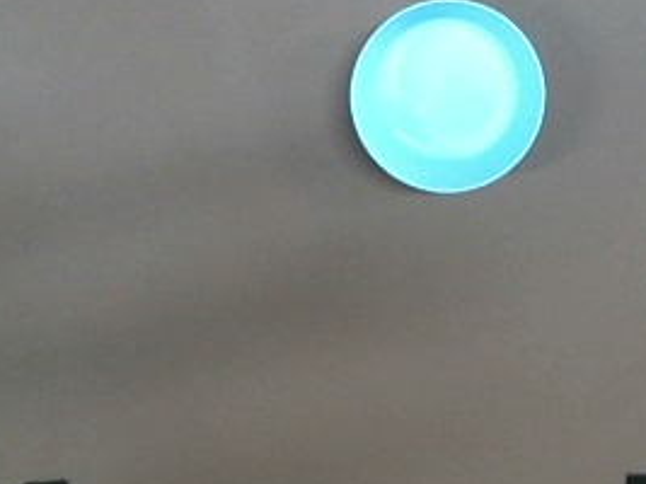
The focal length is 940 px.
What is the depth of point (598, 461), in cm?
66.2
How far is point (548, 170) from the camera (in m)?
0.631
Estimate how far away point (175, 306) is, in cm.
65.3
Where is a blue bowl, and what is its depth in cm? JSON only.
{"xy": [446, 76], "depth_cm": 62.1}
